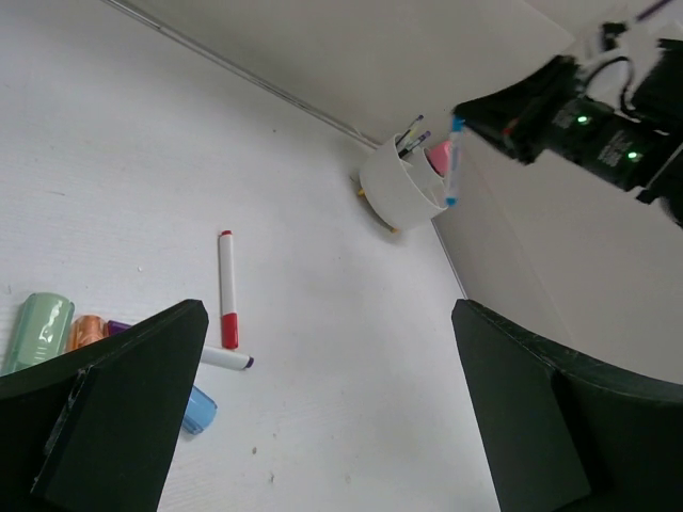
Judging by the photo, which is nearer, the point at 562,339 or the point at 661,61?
the point at 661,61

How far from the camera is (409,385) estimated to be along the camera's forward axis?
1.767 ft

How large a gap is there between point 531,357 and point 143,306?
11.89 inches

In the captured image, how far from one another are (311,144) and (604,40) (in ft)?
1.294

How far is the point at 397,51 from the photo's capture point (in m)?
0.686

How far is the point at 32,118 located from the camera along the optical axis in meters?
0.325

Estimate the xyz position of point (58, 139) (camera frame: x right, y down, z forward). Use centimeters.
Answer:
(-23.0, -9.9, 33.2)

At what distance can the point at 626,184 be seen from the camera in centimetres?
39.4

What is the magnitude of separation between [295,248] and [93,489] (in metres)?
0.416

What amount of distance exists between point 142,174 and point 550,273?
2.345 feet

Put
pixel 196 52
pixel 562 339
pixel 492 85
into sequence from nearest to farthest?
pixel 196 52, pixel 562 339, pixel 492 85

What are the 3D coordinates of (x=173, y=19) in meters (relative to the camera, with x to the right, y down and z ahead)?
(-0.222, -0.315, 0.536)

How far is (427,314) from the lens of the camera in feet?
2.205

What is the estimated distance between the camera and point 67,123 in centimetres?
34.6

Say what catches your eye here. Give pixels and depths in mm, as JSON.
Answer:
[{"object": "green highlighter", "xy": [37, 332], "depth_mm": 247}, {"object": "orange highlighter", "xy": [86, 332], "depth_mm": 273}, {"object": "white cup", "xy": [400, 192], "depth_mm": 640}, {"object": "purple-tipped pen", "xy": [225, 360], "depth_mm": 346}, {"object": "red-capped pen", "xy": [226, 289], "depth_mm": 386}, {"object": "blue highlighter", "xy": [197, 408], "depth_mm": 301}]

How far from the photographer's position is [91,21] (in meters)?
0.422

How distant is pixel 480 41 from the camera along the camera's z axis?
2.341 feet

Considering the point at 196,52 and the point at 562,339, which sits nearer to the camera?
the point at 196,52
